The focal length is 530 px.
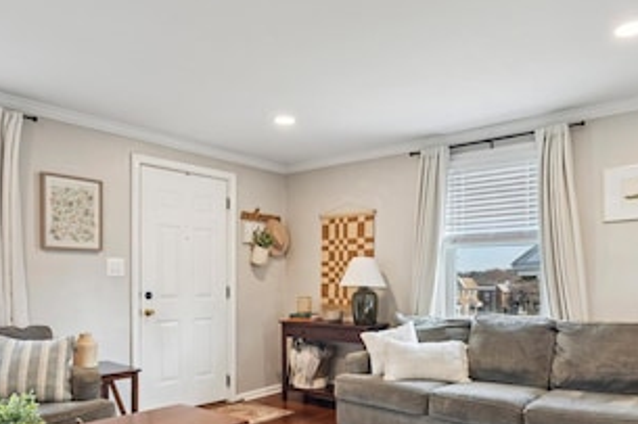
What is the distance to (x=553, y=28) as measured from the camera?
2666 mm

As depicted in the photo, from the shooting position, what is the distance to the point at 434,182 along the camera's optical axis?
446 centimetres

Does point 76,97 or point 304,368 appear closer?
point 76,97

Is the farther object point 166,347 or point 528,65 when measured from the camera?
point 166,347

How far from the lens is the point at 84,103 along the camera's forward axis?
3888 millimetres

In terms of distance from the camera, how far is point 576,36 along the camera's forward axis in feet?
8.99

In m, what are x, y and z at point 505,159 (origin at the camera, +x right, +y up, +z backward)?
(1.47, 0.38, -4.20)

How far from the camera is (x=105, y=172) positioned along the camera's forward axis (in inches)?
167

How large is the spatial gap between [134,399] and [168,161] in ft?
6.78

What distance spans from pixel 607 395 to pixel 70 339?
3254 mm

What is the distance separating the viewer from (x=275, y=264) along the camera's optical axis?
5.51 meters

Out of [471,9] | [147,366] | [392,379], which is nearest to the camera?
[471,9]

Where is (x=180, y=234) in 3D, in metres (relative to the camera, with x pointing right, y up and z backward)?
(-1.19, -0.23, -4.70)

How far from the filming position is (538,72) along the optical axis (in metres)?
3.19

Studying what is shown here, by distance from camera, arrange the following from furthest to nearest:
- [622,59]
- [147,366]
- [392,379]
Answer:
1. [147,366]
2. [392,379]
3. [622,59]

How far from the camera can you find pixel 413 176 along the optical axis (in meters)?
4.72

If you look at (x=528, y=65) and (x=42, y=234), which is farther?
(x=42, y=234)

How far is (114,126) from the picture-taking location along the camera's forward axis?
169 inches

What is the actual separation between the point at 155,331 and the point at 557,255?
323 centimetres

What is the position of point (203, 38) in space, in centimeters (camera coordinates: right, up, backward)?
(-57, 85, -288)

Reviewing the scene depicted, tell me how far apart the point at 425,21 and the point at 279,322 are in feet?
11.8

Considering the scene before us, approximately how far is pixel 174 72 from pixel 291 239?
2.59m

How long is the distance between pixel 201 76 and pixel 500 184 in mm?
2372
